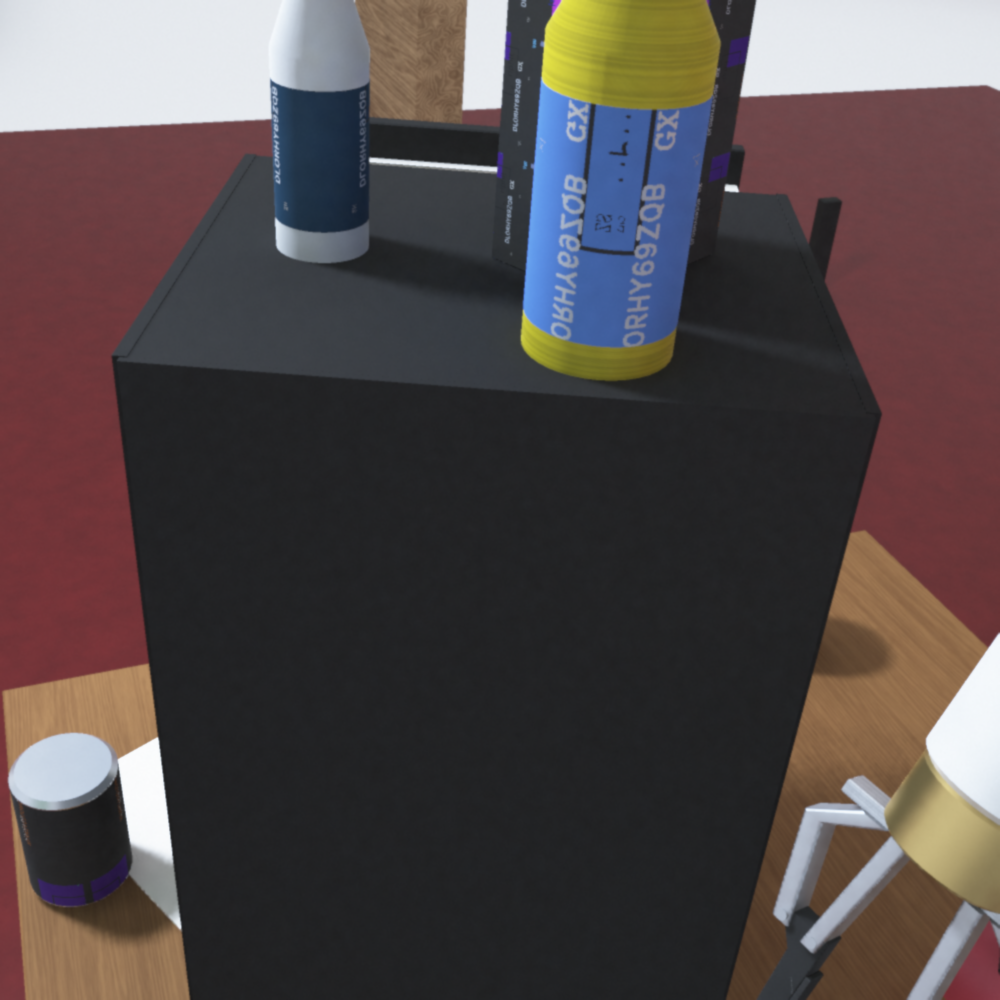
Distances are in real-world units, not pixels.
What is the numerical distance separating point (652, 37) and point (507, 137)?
142mm

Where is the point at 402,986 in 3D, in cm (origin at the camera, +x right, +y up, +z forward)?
(-5.5, -27.7, 70.9)

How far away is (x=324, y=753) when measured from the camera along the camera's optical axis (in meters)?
0.610

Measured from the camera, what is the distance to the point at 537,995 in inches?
27.91

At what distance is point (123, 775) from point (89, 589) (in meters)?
1.574

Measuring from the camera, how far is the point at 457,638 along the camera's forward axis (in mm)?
567

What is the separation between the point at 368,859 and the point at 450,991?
116mm

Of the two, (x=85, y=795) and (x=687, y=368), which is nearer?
(x=687, y=368)

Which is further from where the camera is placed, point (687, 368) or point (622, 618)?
point (622, 618)

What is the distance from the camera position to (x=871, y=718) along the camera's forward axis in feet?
3.745

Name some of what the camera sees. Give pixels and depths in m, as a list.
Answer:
- can (71, 819): 0.862 m

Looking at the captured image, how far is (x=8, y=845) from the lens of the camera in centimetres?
196.6

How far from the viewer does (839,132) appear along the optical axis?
17.968ft

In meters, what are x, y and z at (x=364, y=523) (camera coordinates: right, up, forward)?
(-0.058, -0.010, 0.534)

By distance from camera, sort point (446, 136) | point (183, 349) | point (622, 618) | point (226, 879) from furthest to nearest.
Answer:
point (446, 136) → point (226, 879) → point (622, 618) → point (183, 349)

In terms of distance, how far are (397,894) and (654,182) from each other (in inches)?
15.81

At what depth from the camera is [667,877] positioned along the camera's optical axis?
0.649 meters

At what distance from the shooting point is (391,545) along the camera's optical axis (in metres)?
0.540
